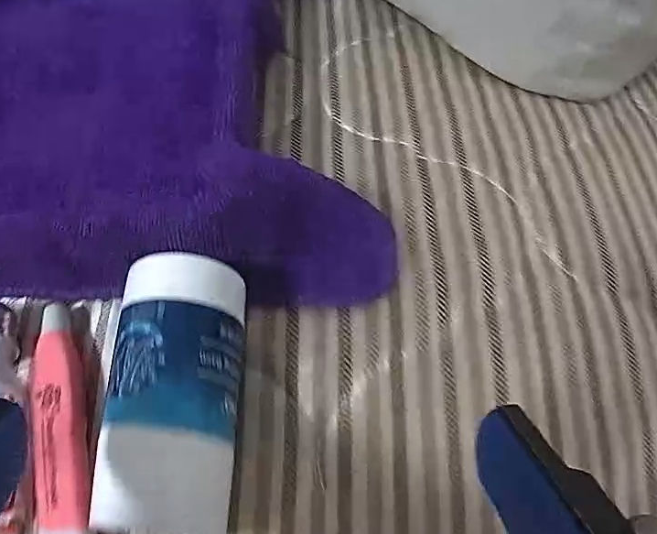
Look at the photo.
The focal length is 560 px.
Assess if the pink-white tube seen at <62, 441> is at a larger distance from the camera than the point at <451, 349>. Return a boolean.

False

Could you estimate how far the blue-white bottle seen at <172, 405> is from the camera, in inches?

5.1

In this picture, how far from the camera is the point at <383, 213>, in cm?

19.7

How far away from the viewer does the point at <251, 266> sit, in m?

0.164

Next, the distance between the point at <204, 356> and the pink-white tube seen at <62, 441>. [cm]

5.3

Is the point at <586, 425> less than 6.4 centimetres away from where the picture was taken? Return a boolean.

False

